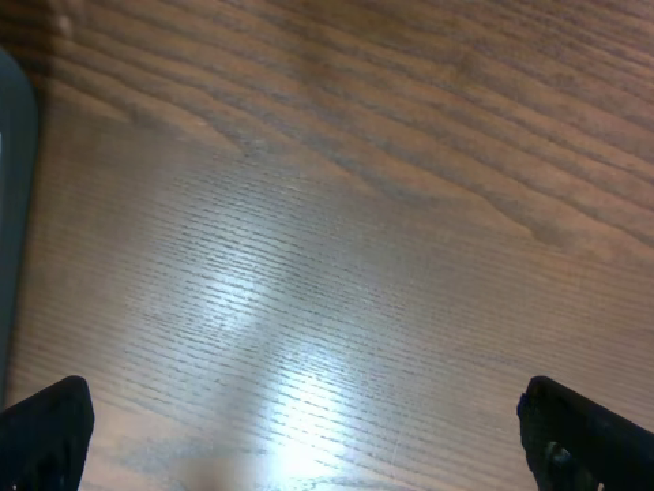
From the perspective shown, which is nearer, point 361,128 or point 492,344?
point 361,128

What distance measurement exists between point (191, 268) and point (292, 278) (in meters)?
0.059

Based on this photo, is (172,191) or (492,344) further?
(492,344)

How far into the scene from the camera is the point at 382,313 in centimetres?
25.9

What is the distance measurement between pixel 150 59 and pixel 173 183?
0.064m

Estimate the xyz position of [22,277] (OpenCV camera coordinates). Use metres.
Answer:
(-0.184, 0.019, 0.256)

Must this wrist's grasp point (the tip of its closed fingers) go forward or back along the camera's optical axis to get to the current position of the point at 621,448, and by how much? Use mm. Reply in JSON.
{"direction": "back", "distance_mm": 27}

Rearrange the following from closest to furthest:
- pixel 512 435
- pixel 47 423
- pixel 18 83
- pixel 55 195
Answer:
pixel 47 423 < pixel 18 83 < pixel 55 195 < pixel 512 435

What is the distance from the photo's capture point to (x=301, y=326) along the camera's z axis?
0.862 ft

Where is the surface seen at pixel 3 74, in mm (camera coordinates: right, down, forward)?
(-147, -78, 192)

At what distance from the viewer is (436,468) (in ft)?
0.955

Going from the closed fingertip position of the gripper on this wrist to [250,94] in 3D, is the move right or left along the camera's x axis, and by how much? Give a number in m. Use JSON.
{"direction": "left", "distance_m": 0.034}

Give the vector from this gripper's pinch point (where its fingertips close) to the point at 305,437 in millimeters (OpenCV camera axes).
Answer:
(-8, 90, 191)

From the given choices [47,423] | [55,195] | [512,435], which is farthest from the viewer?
[512,435]

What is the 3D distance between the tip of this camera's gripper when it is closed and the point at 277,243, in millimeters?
158

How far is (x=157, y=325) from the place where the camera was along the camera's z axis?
0.264 m

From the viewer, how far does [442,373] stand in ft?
0.886

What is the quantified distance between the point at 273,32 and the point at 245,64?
2.1 cm

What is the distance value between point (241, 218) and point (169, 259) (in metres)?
0.050

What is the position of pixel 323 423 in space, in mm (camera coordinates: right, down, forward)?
(-3, 114, 282)

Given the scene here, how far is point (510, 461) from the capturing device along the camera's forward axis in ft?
0.946

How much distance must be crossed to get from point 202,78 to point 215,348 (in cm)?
15.5

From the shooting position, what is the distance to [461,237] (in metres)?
0.246

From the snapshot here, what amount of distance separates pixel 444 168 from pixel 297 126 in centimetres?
8.0

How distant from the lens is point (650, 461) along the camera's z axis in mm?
64

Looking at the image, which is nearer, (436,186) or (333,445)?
(436,186)

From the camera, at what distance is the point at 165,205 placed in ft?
0.794
